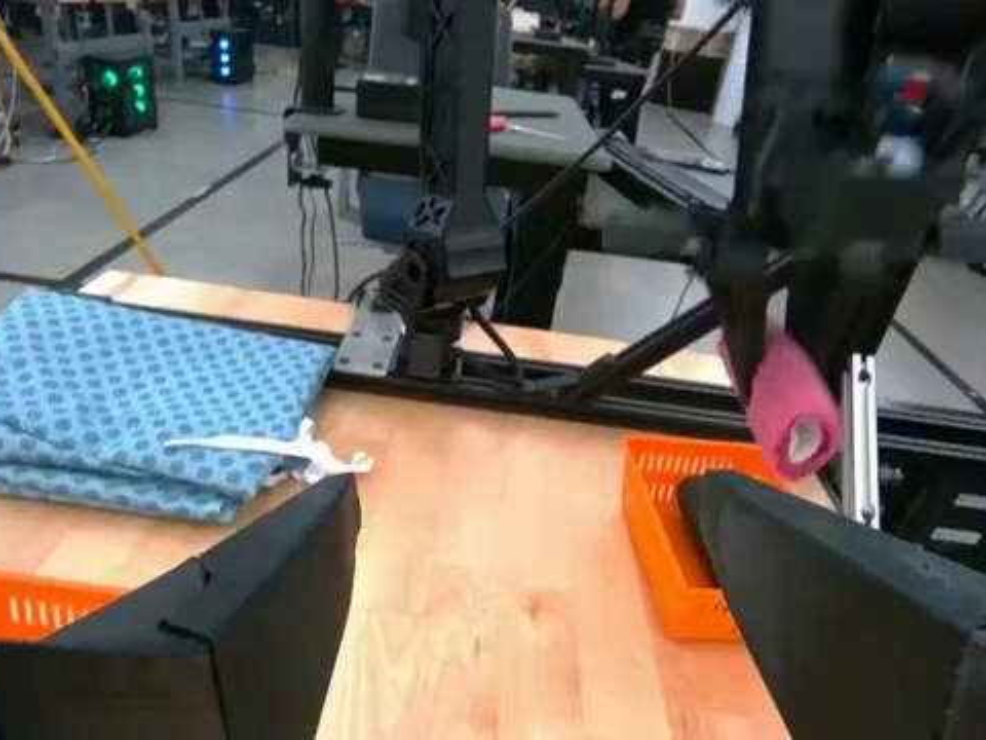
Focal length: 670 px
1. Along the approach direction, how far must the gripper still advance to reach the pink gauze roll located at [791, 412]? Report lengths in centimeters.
19.6cm.
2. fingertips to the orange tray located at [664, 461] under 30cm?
No.
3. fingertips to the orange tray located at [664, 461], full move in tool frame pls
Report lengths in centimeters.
13.7cm right, then 18.0cm down, then 36.3cm forward.
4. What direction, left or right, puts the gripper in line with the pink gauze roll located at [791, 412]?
Right.
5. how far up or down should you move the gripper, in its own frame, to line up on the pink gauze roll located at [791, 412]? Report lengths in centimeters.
6.8cm down.
